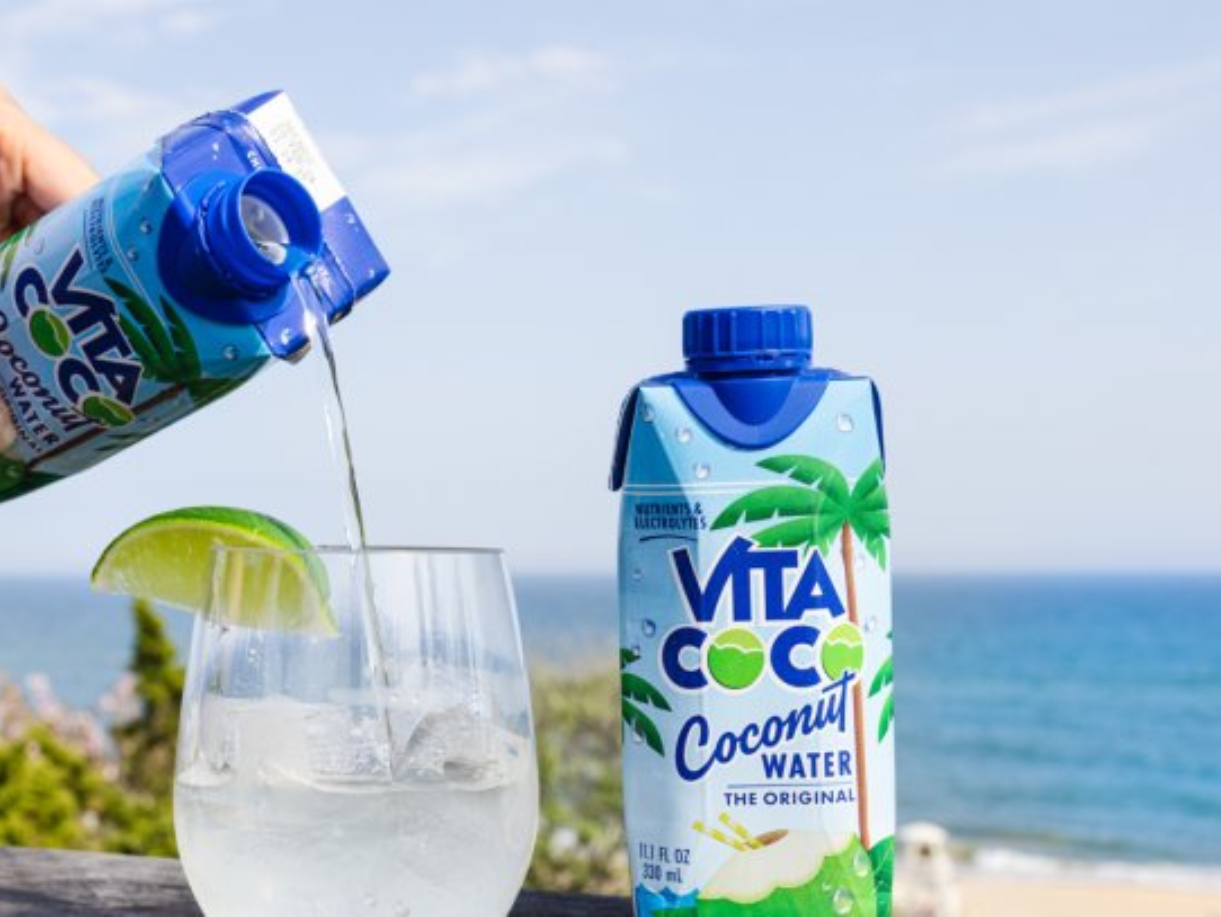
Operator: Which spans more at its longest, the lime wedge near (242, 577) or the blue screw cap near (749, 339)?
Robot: The lime wedge
